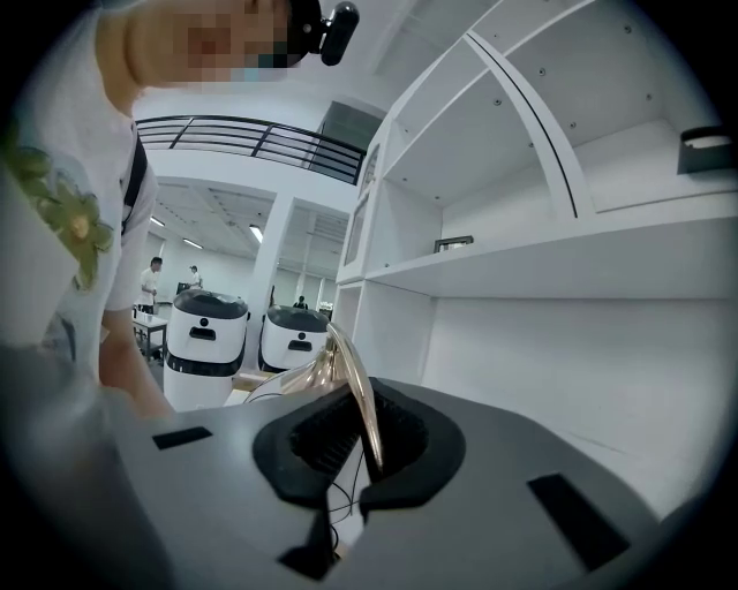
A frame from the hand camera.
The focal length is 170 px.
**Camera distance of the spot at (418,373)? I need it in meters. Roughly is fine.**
Looks like 0.51 meters.

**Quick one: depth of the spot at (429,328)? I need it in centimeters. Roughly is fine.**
Close to 52 centimeters.

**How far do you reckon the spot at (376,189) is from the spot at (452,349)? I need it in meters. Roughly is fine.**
They're about 0.50 meters apart.

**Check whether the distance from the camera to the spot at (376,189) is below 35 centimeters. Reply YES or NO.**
NO.

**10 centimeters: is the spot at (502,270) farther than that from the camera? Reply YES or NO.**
YES.

